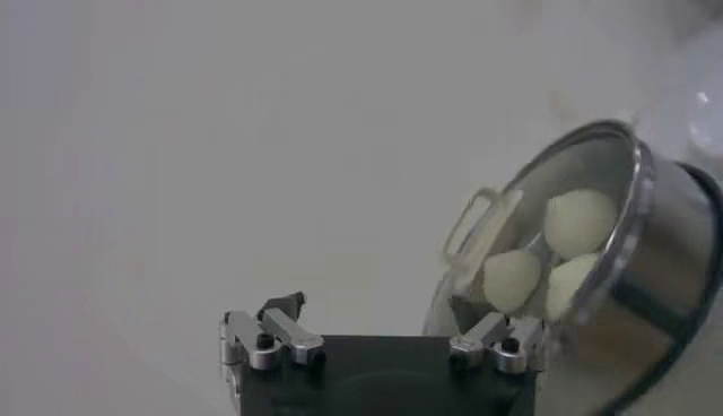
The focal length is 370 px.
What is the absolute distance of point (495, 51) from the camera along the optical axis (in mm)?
714

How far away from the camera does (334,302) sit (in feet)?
2.183

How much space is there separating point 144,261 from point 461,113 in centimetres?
63.7

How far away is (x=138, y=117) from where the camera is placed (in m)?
0.669

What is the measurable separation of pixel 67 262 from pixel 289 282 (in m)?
0.391

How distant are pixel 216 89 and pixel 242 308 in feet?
1.313

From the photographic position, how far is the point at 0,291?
0.634 m

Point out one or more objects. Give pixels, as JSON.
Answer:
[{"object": "steamer", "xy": [610, 260]}, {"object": "lid handle", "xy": [480, 222]}]

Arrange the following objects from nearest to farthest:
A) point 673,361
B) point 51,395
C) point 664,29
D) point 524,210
point 673,361, point 524,210, point 51,395, point 664,29

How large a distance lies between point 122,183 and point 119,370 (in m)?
0.324

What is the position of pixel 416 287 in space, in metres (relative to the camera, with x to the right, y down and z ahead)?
(0.096, 0.142, 0.675)

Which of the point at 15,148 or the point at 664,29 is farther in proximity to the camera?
the point at 664,29

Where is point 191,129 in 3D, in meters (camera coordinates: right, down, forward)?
(-0.315, -0.146, 0.678)

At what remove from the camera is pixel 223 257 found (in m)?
0.662

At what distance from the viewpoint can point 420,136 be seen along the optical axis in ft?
2.283

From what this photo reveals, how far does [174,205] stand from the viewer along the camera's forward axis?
0.664m

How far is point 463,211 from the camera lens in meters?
0.679

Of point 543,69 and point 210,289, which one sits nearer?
point 210,289
